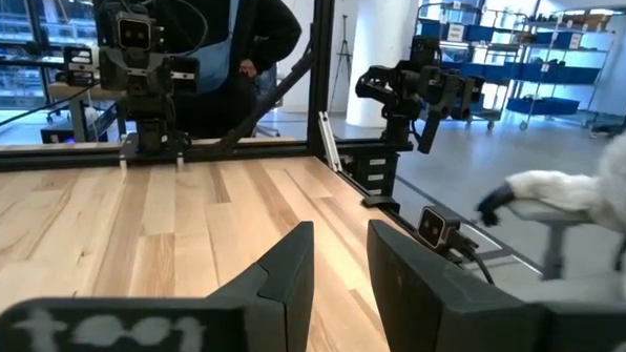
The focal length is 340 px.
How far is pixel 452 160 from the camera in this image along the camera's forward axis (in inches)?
146.73

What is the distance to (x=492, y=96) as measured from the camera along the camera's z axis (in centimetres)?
522.7

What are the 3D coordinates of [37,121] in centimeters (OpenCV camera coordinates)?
(-270.7, -53.7, 330.7)

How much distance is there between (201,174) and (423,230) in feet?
1.408

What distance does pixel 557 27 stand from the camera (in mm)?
4891

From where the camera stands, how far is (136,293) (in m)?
0.347

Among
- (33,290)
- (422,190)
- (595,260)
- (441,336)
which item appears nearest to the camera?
(441,336)

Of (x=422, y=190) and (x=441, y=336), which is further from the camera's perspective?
(x=422, y=190)

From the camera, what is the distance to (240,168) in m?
0.712

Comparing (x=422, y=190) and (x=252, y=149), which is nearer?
(x=252, y=149)

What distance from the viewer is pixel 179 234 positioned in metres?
0.458

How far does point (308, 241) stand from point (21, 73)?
509.3cm

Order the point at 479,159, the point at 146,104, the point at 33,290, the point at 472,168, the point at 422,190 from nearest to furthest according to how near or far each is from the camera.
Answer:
the point at 33,290, the point at 146,104, the point at 422,190, the point at 472,168, the point at 479,159

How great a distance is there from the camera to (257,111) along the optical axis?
75.8 cm

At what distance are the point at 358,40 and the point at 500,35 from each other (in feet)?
7.303

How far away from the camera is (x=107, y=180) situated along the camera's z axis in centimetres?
61.5

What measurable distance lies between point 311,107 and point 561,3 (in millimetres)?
5861

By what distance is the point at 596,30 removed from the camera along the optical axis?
476.9 cm

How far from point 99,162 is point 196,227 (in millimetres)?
343

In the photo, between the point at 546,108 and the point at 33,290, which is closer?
the point at 33,290

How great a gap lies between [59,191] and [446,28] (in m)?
5.378

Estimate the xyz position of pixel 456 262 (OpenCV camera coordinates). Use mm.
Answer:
(177, 106, 418)

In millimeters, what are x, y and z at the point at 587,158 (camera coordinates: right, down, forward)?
(3396, -221, 4158)
